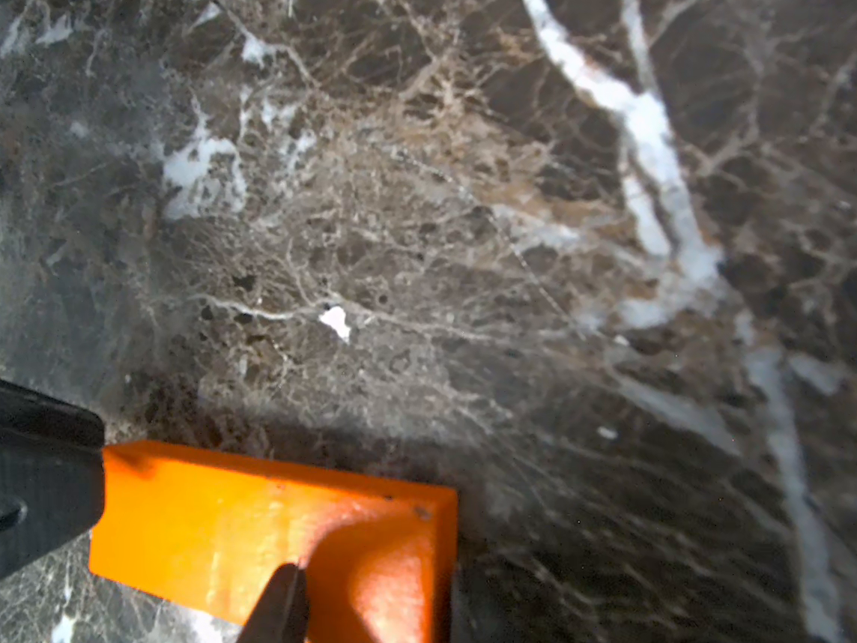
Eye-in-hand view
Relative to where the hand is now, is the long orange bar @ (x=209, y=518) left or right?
left
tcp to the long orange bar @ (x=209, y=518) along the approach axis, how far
1.6cm
